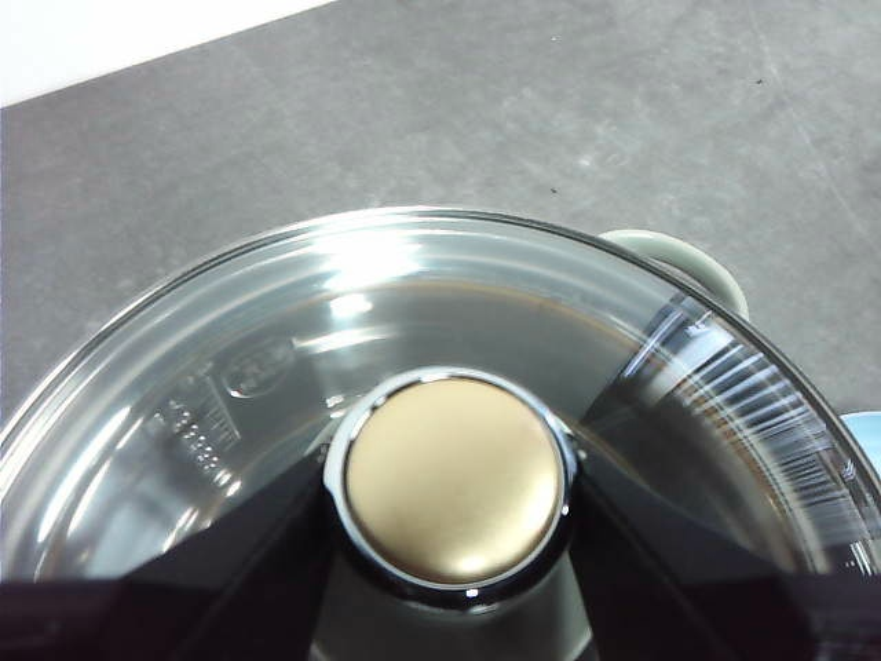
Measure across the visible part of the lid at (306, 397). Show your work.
Actual span ≈ 22.7 cm
Edge pixels: (32, 397), (816, 397)
Span in the image = 816 − 32 = 784 px
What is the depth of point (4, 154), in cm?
43.4
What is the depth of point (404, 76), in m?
0.494
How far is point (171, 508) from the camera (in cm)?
19.3
